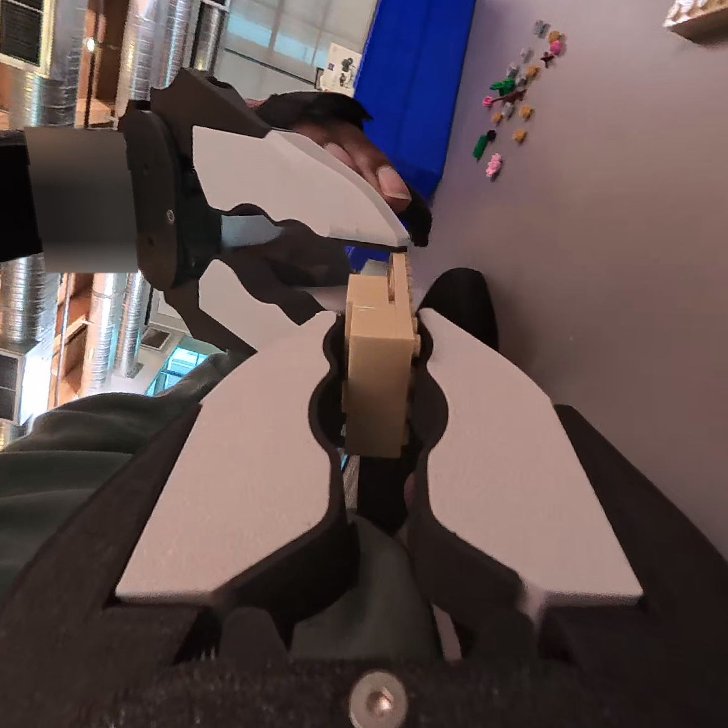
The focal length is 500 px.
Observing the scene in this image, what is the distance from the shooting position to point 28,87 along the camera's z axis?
319.4cm

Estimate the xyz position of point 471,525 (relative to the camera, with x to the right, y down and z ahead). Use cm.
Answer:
(1.5, 2.3, 7.2)

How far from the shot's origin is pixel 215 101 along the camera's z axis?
0.165 m

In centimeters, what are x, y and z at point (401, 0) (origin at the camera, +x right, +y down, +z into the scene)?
(3.9, -37.4, 50.7)

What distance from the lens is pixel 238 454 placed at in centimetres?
8.4

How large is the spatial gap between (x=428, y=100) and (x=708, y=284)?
1.413ft

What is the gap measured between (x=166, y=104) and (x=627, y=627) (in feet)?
0.679

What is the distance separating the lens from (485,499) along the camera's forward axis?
0.076m

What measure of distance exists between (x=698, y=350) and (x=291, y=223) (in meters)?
0.122

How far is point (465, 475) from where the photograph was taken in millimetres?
80

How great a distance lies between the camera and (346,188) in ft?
0.471

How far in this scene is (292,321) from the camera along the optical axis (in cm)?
17.1

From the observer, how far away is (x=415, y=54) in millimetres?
498

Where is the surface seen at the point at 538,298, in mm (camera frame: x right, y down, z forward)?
(80, -30, 227)

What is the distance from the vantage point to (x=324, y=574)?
0.074 metres
